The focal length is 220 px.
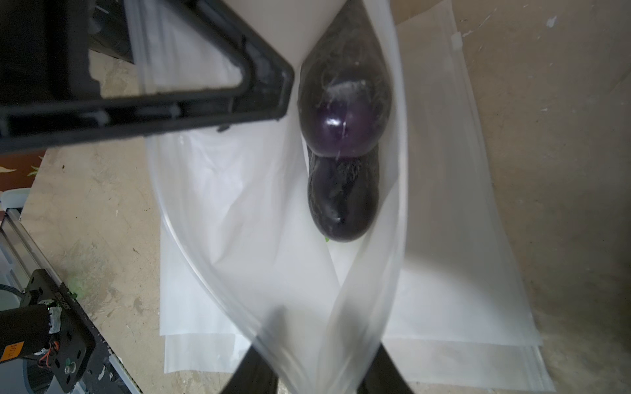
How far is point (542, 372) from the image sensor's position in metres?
0.144

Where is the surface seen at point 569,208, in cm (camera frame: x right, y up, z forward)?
(17.4, -0.8, 15.1)

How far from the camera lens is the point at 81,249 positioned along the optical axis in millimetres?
351

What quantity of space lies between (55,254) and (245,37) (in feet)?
1.777

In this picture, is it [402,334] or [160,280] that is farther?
[160,280]

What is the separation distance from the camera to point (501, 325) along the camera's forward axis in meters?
0.153

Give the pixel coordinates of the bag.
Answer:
(260, 204)

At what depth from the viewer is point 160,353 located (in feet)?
0.862

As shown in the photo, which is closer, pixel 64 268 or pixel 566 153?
pixel 566 153

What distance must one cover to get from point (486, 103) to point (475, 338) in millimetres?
166

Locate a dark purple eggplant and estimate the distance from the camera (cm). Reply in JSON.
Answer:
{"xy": [344, 112], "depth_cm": 8.1}

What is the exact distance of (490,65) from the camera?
7.06 inches

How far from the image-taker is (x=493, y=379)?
0.152 meters

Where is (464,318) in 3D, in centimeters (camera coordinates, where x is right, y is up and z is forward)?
(11.0, -8.3, 16.2)

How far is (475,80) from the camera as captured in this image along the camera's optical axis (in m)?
0.182

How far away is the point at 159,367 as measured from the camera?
0.260m

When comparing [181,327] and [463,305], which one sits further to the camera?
[181,327]

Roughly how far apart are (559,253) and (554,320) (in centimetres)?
4.1

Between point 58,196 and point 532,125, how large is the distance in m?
0.666
